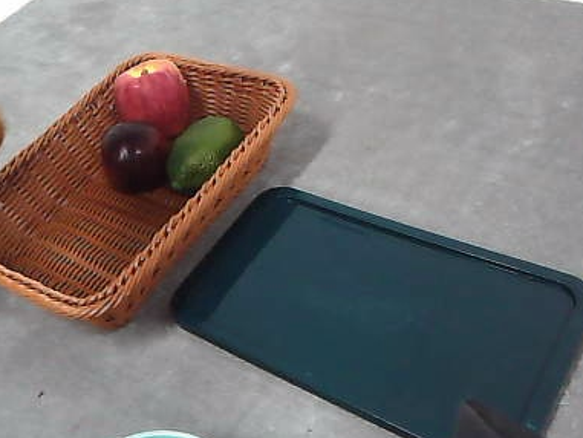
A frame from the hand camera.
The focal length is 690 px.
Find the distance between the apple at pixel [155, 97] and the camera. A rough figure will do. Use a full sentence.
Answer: Along the camera's viewing axis, the apple at pixel [155, 97] is 614 millimetres out.
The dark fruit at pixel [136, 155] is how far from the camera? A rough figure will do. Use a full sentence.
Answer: The dark fruit at pixel [136, 155] has a depth from the camera of 580 millimetres.
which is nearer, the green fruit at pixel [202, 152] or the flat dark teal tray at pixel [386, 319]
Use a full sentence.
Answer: Of the green fruit at pixel [202, 152] and the flat dark teal tray at pixel [386, 319], the one in front from the camera's view is the flat dark teal tray.
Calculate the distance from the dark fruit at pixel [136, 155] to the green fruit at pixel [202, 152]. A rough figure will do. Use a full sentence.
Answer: Between the dark fruit at pixel [136, 155] and the green fruit at pixel [202, 152], the distance is 57 millimetres.
